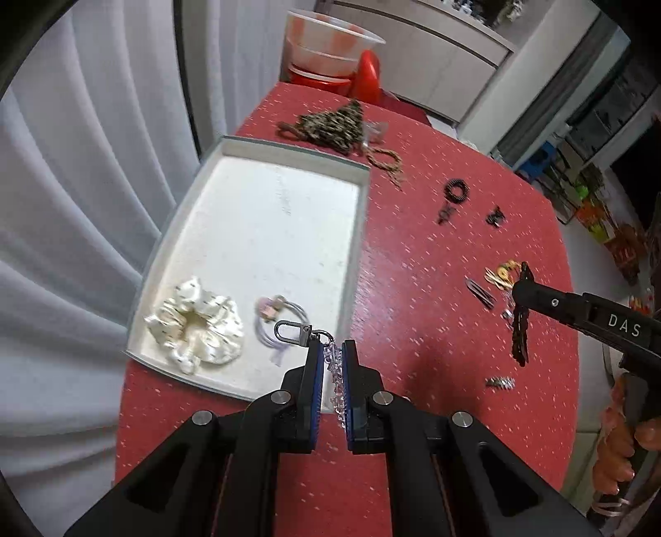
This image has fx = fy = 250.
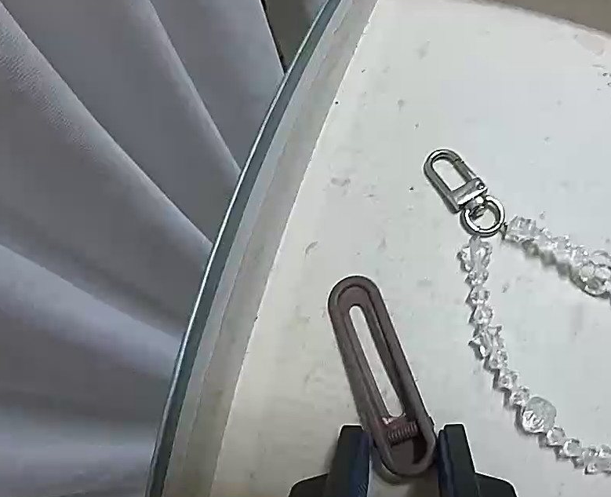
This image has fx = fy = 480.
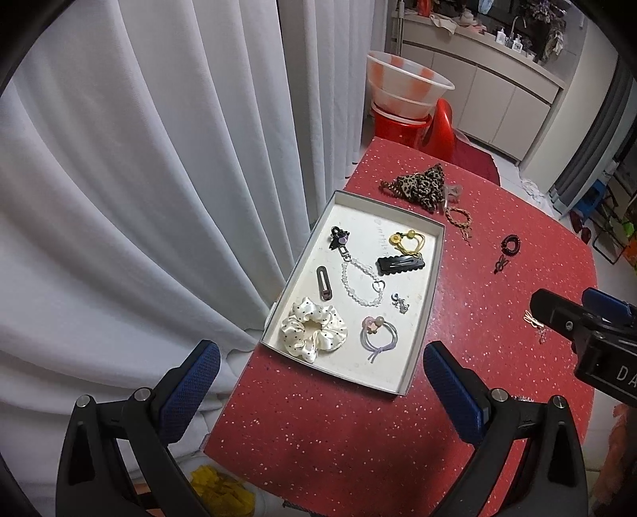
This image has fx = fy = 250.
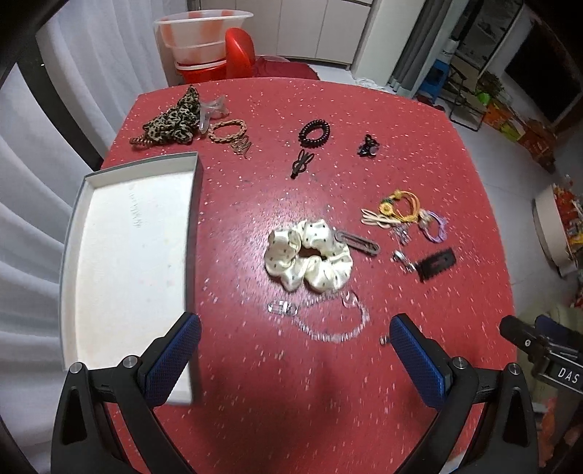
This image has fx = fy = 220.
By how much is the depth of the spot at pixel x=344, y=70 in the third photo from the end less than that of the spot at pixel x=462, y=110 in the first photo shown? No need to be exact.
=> 114 cm
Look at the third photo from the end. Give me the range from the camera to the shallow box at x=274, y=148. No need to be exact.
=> 14 cm
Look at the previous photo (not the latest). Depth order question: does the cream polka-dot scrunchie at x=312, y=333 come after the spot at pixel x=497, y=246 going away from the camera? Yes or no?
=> no
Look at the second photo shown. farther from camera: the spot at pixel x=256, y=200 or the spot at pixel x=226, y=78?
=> the spot at pixel x=226, y=78
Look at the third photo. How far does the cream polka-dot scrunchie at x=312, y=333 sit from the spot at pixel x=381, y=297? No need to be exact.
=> 12 cm
